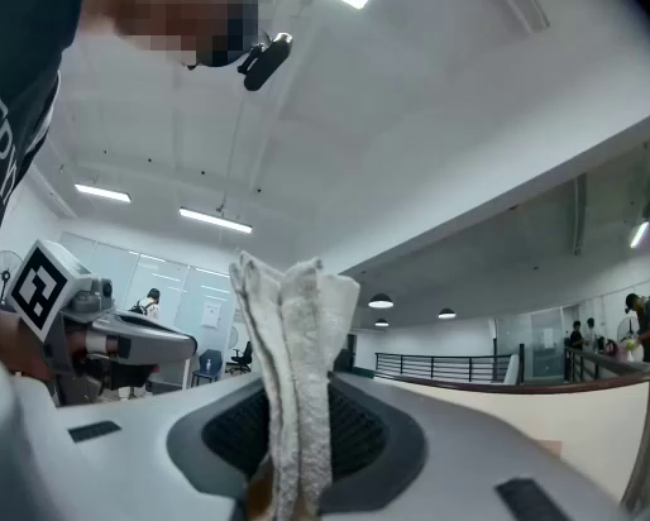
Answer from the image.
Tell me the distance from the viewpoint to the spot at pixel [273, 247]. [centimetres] Looks like 410.5 cm.
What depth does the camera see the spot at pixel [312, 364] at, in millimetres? That's 89 mm.
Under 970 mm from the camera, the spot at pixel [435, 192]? No
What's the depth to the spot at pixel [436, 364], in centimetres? Close to 535.7 cm.
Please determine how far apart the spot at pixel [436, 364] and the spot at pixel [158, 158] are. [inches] Close to 348.7 in.
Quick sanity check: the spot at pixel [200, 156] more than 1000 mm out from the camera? Yes
